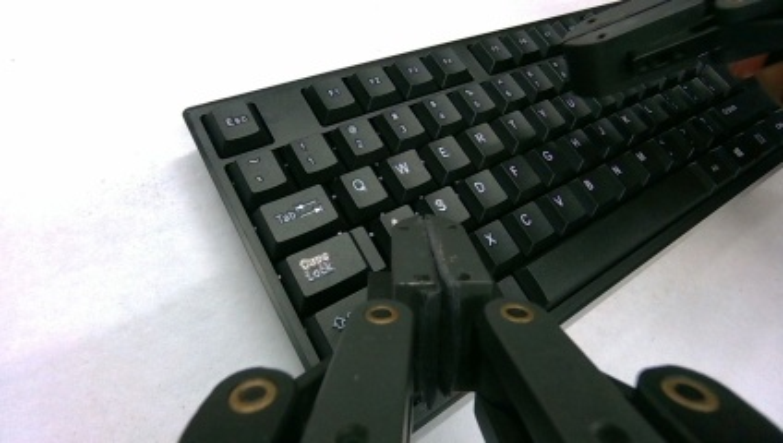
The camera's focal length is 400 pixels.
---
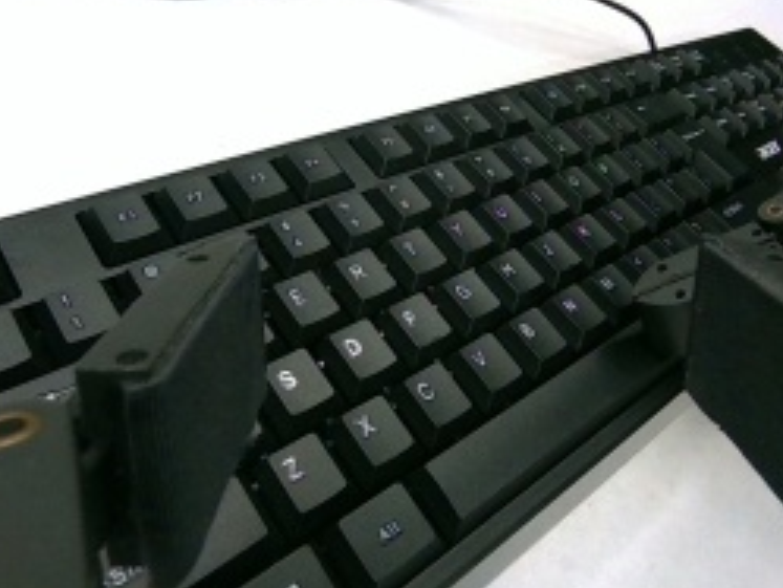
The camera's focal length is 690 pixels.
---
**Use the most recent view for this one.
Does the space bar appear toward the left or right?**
right

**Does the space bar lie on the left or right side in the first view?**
right

